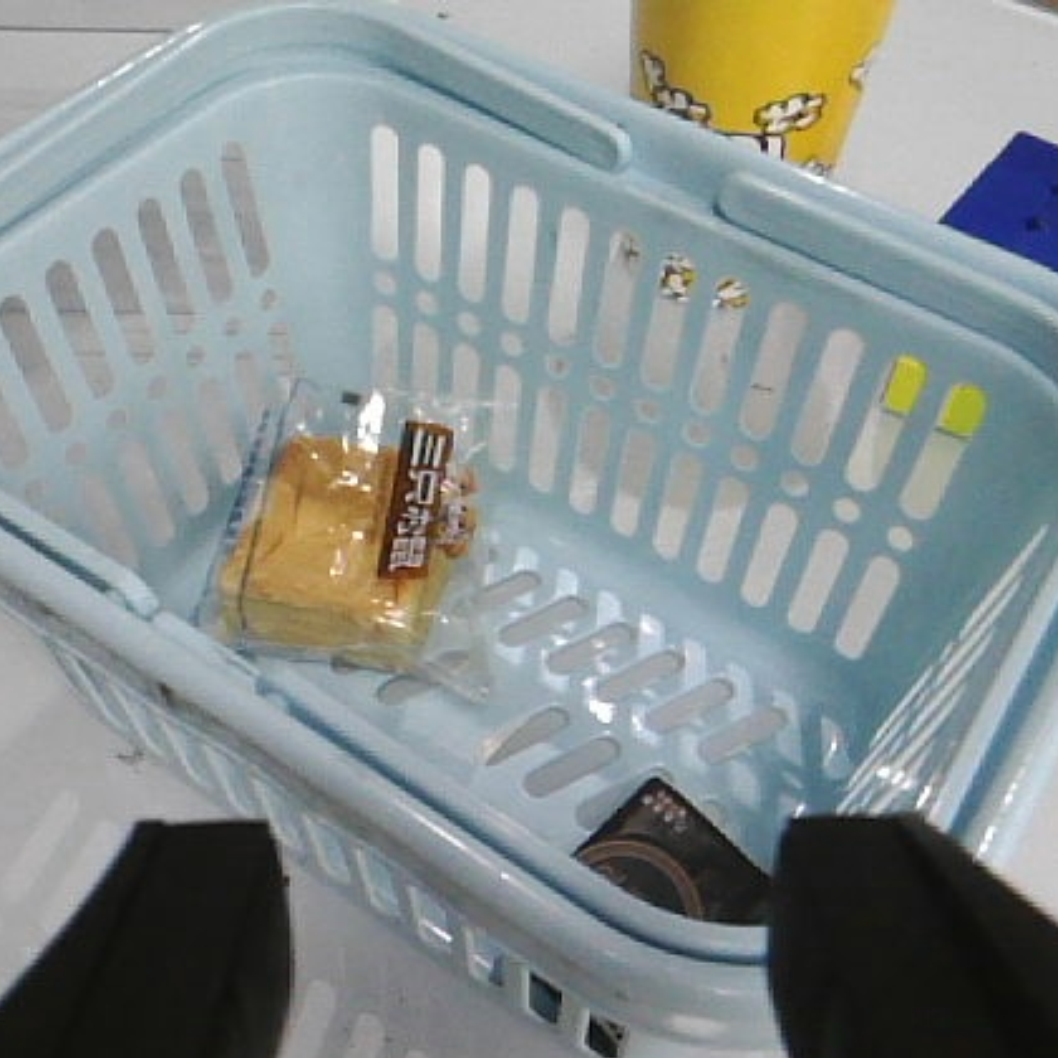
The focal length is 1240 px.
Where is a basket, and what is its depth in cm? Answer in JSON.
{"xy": [830, 489], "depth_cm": 40.0}
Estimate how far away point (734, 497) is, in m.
0.431
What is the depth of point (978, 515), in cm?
36.5
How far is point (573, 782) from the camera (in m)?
0.438
